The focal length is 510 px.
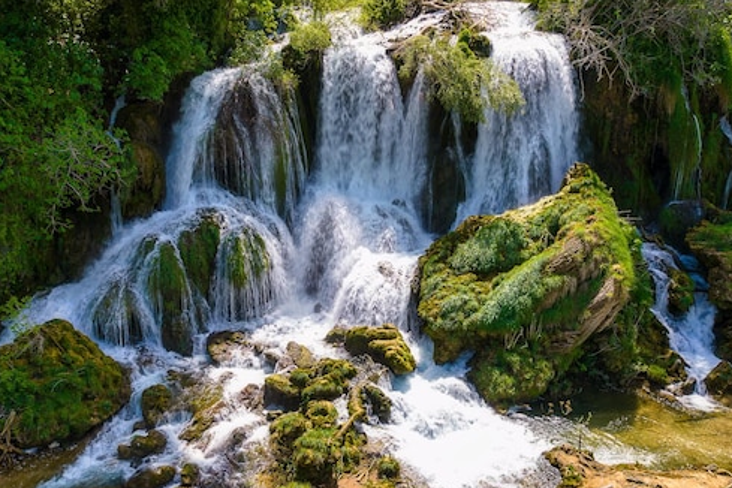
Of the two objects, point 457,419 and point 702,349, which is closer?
point 457,419

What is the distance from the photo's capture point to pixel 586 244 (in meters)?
10.1

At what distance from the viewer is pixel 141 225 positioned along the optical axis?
12.4 m

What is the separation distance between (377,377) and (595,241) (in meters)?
4.99

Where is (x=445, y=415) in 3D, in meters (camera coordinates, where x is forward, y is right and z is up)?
(9.10, 1.40, -3.05)

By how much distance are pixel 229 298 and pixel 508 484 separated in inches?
283

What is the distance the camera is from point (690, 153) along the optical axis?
47.1 feet

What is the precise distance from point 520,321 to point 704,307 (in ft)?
17.5

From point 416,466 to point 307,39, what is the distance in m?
11.9

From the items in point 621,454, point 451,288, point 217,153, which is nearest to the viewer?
point 621,454

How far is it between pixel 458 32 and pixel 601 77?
4.27m

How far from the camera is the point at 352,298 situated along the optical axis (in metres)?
12.0

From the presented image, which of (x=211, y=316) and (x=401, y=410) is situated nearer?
(x=401, y=410)

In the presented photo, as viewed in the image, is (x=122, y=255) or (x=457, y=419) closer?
(x=457, y=419)

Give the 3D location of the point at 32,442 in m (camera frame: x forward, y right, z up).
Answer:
(7.99, -5.39, -3.20)

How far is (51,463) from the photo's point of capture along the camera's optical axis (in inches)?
307

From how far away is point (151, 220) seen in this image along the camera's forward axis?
1256 cm

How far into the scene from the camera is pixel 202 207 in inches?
499

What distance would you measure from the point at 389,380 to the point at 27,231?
7817 mm

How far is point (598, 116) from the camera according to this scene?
14.6 metres

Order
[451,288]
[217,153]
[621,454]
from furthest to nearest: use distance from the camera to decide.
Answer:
[217,153], [451,288], [621,454]

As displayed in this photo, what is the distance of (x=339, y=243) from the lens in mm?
13476

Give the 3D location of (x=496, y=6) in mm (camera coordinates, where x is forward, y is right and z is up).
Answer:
(18659, 4637, 8492)
